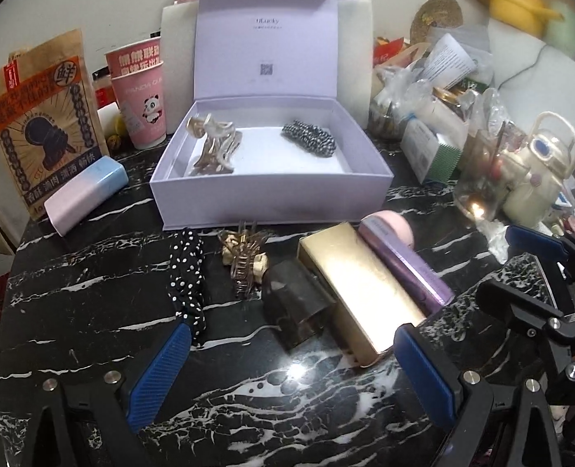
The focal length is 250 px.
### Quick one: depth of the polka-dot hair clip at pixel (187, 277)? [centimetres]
Maybe 17.3 centimetres.

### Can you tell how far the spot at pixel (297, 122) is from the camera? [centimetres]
Around 36.9 centimetres.

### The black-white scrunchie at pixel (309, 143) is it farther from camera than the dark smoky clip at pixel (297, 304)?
yes

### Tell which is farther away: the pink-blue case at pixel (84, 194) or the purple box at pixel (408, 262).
That would be the pink-blue case.

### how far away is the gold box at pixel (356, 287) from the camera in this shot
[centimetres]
About 16.2 centimetres from the camera.

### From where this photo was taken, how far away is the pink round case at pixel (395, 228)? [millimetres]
186 millimetres from the camera.

